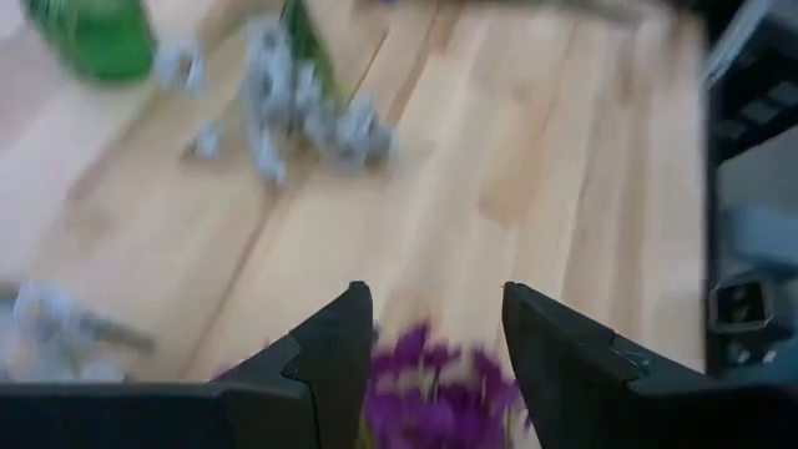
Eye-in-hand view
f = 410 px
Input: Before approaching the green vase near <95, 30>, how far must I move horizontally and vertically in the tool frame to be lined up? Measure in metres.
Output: 0.210 to the left; 0.088 up
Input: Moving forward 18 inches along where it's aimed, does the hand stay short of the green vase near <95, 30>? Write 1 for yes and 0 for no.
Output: 0
